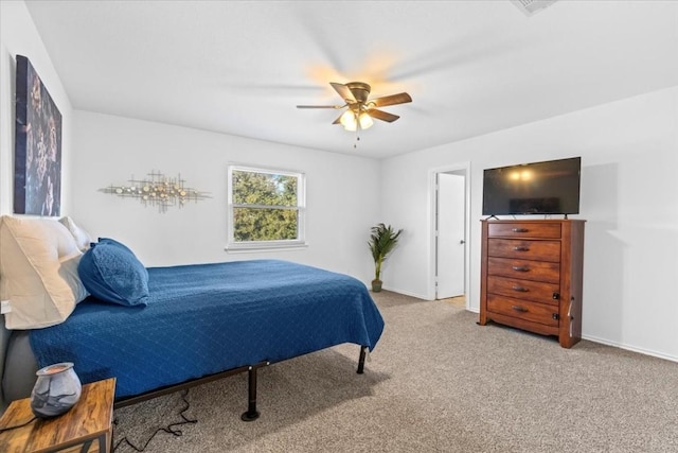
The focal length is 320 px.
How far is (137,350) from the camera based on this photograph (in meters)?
1.58

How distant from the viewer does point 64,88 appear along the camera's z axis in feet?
9.44

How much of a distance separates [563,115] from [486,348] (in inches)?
104

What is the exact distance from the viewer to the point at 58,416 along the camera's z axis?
115 cm

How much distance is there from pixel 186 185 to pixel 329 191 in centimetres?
220

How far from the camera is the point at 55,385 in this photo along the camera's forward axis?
114 centimetres

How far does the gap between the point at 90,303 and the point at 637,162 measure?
14.7 ft

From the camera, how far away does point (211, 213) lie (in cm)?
426

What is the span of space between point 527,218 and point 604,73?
67.4 inches

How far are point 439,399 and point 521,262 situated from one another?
6.62 feet

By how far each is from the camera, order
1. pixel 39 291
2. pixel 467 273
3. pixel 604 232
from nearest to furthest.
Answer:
pixel 39 291 < pixel 604 232 < pixel 467 273

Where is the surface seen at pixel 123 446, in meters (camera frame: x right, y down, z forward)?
(-1.15, 1.17, 1.72)

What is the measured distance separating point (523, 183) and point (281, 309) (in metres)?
3.09

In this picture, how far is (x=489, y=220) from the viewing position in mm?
3885

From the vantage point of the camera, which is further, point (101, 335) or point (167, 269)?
point (167, 269)

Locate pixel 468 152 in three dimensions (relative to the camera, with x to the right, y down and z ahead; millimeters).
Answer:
(1813, -1036, 4527)

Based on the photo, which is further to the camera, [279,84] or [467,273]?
[467,273]

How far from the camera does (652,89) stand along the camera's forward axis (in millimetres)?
2926

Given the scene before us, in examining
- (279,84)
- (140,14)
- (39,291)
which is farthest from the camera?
(279,84)

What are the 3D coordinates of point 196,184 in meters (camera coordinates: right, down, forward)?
(-1.82, -0.54, 4.14)

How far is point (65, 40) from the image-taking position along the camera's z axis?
2143 mm

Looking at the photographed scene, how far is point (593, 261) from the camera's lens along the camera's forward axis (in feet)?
11.1

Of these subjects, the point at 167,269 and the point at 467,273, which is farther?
the point at 467,273
